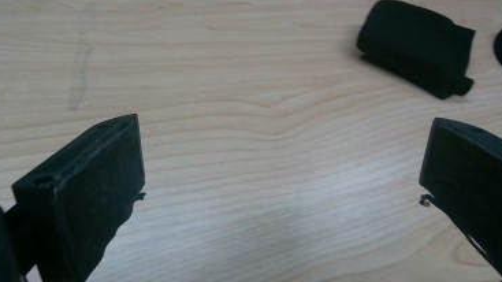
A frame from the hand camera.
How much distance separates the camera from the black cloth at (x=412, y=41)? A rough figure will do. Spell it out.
two hundred thirty-six millimetres

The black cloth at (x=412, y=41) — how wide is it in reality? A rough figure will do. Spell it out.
eighty-six millimetres

